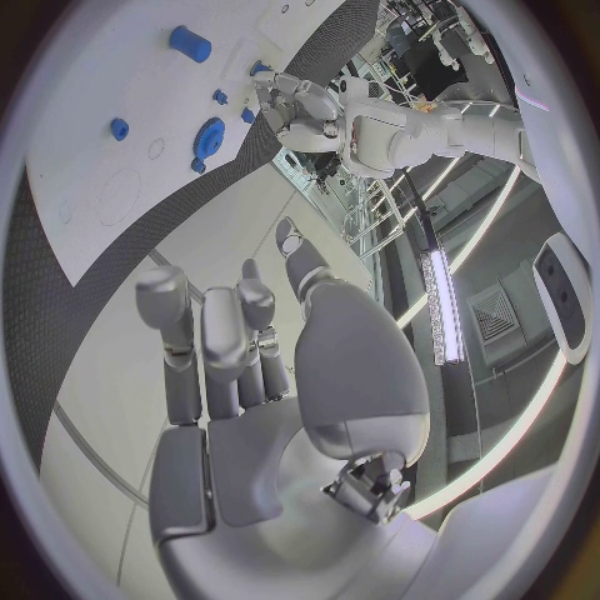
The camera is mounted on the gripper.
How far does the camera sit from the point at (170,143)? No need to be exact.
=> 15 cm
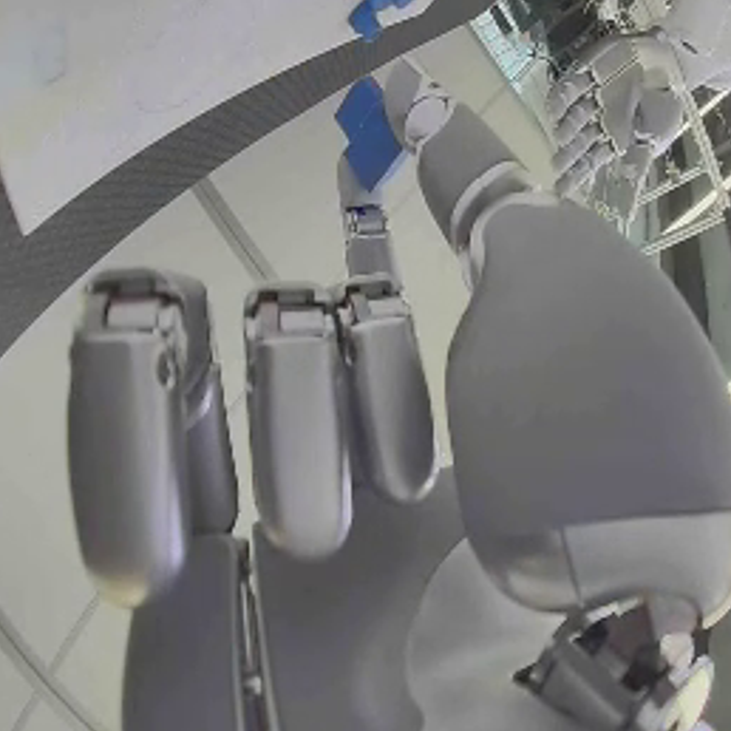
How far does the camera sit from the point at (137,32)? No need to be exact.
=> 11 cm
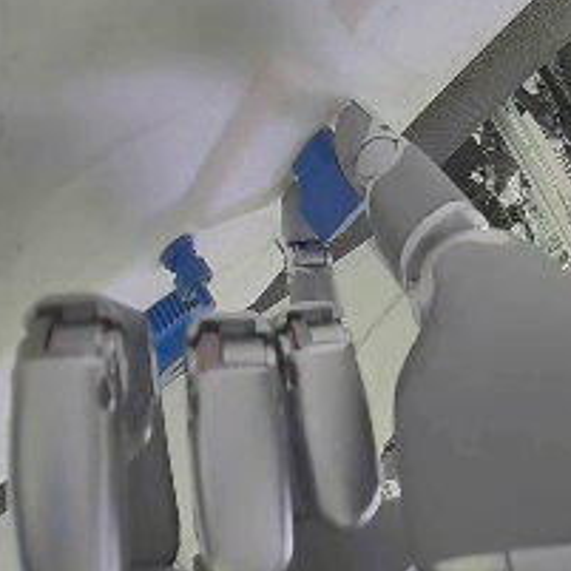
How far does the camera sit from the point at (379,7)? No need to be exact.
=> 9 cm
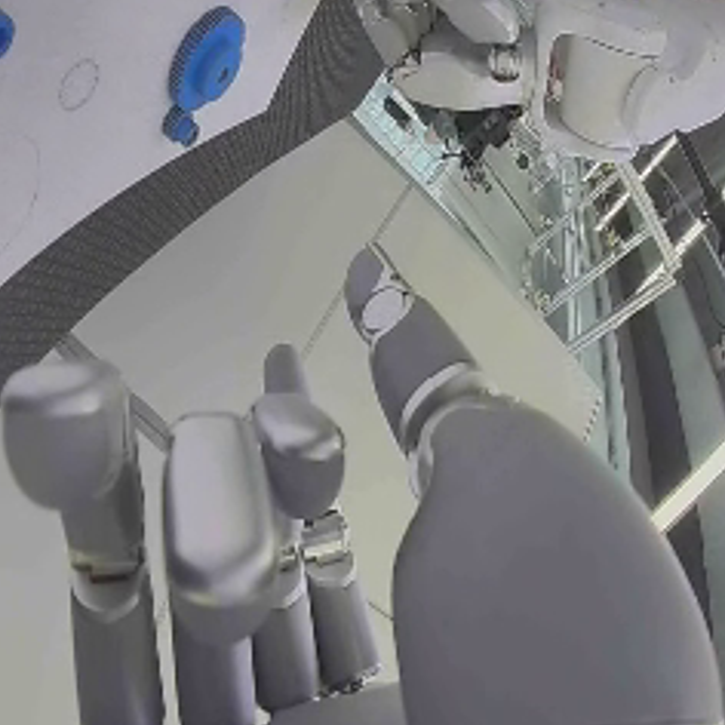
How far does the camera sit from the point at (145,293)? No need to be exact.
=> 113 cm
